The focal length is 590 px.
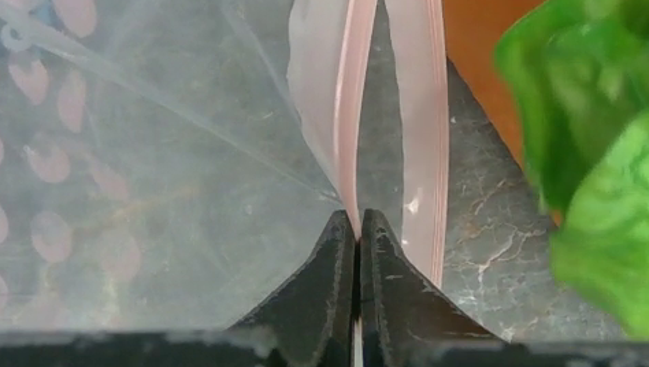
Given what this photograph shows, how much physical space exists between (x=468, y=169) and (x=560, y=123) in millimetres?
251

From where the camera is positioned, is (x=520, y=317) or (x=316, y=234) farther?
(x=520, y=317)

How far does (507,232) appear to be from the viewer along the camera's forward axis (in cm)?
41.2

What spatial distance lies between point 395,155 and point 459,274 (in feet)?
0.313

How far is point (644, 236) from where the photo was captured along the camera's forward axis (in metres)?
0.148

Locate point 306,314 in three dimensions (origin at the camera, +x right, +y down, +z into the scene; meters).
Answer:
(-0.002, 0.019, 0.088)

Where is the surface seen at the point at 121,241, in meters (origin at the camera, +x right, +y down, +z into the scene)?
(-0.119, 0.034, 0.361)

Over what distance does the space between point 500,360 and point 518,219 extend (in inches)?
15.83

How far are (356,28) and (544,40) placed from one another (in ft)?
0.200

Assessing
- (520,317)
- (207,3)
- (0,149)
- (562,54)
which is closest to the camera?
(562,54)

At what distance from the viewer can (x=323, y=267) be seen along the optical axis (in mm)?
108

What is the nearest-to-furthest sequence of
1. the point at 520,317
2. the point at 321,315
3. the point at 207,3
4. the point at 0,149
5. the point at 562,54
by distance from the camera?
the point at 321,315 → the point at 562,54 → the point at 0,149 → the point at 207,3 → the point at 520,317

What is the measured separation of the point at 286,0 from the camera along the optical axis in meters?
0.383

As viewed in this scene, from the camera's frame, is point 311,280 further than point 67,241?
No

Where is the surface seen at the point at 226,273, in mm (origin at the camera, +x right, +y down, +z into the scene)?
(-59, 55, 373)

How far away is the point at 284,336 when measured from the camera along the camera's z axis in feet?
0.258

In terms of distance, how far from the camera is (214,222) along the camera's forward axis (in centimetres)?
37.2

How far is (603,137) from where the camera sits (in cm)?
15.3

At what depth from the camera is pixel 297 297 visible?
94mm

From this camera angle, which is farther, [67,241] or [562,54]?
[67,241]

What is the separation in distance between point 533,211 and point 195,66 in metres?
0.252

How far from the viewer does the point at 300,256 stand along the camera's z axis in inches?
15.05

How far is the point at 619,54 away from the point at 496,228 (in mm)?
272
